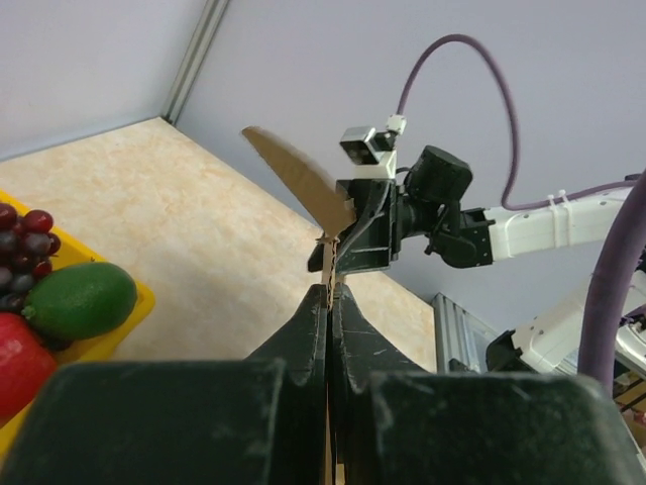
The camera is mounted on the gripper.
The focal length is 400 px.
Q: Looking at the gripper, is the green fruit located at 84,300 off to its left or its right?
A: left
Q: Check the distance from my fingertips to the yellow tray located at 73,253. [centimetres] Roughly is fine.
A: 35cm
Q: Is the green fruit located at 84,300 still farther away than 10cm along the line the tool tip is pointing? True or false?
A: false
